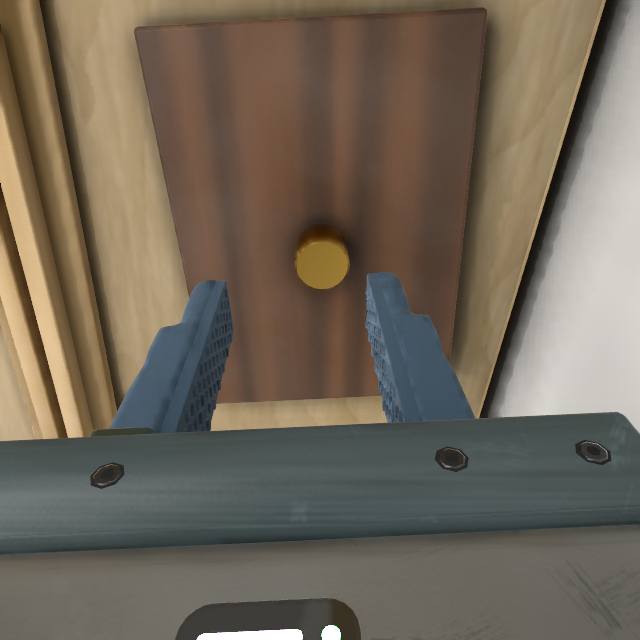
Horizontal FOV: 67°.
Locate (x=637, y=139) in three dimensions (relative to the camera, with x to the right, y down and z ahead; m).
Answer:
(0.125, -0.071, 0.189)

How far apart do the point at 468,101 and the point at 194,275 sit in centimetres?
14.4

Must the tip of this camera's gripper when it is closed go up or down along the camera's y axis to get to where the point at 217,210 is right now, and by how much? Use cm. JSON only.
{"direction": "up", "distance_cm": 4.4}

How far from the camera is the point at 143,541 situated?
0.062m

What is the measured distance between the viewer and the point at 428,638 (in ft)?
0.160

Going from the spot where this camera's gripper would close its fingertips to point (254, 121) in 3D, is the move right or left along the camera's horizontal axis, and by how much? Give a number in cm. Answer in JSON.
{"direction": "left", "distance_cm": 2.0}

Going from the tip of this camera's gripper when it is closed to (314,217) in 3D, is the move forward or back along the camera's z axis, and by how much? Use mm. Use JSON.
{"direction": "forward", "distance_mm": 56}

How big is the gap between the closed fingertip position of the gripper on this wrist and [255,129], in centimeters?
8.4

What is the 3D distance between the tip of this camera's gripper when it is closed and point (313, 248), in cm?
4.7

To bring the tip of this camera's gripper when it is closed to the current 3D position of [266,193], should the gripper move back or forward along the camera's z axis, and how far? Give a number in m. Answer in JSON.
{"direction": "forward", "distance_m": 0.050}

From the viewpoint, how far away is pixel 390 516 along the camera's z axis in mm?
62

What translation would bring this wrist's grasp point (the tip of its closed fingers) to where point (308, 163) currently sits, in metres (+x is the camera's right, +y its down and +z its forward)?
(0.002, -0.062, 0.044)

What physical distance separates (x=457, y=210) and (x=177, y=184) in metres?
0.126

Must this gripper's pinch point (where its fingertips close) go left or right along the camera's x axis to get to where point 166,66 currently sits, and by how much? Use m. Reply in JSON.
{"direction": "left", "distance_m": 0.053}

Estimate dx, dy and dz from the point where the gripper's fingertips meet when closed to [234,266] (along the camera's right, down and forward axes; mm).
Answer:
(-34, -20, 68)

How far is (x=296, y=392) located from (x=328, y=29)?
0.176 metres

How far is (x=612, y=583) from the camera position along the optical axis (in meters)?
0.053

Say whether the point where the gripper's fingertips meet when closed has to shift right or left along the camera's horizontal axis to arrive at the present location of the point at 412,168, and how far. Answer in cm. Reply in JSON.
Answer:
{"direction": "right", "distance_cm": 4.8}

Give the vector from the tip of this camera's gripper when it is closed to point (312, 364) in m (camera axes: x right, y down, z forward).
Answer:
(0.003, 0.030, 0.097)

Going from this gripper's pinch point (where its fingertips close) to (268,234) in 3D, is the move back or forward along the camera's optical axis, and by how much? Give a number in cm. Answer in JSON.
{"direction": "forward", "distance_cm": 6.0}
